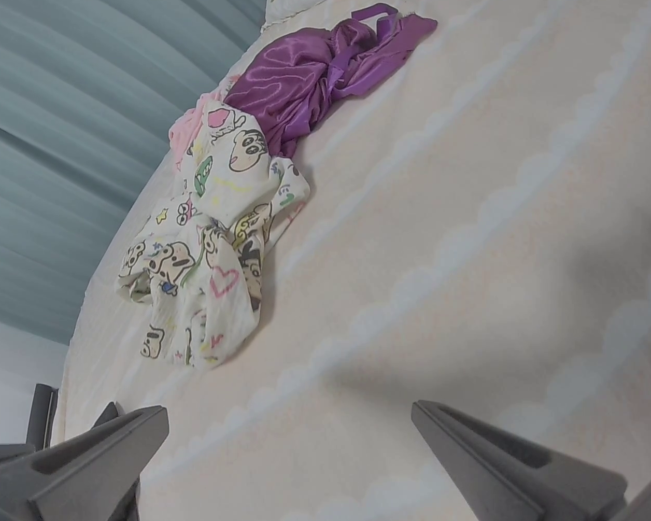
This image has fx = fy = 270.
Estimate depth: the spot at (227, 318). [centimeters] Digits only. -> 16.6
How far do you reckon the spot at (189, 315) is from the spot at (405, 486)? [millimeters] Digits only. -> 208
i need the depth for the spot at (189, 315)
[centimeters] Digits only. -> 21.8
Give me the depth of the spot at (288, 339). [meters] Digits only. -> 0.165
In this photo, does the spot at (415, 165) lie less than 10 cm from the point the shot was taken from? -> No
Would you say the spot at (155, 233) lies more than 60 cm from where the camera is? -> No
